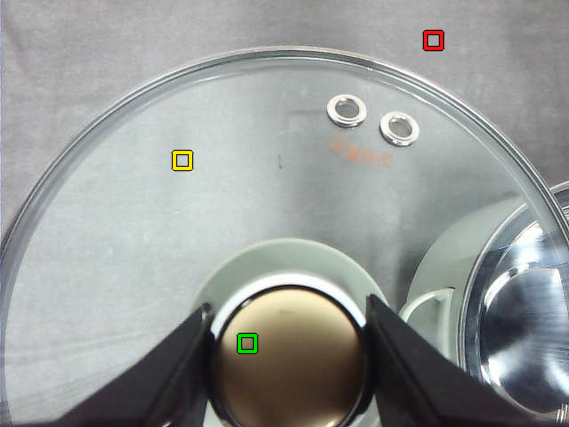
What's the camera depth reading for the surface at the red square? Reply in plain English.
In this image, the depth of the surface at the red square is roughly 450 mm.
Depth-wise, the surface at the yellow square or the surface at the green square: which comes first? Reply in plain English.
Weighing the surface at the yellow square against the surface at the green square for camera distance, the nearer is the surface at the green square.
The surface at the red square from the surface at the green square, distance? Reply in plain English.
The surface at the red square and the surface at the green square sit about 447 mm from each other.
